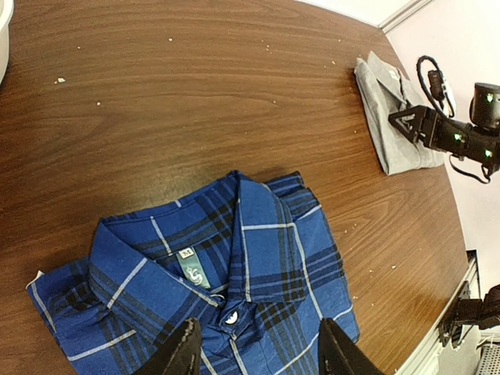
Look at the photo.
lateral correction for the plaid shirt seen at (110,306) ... left
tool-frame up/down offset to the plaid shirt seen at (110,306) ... down: 5.0 cm
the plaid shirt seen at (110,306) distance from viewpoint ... 15.6 cm
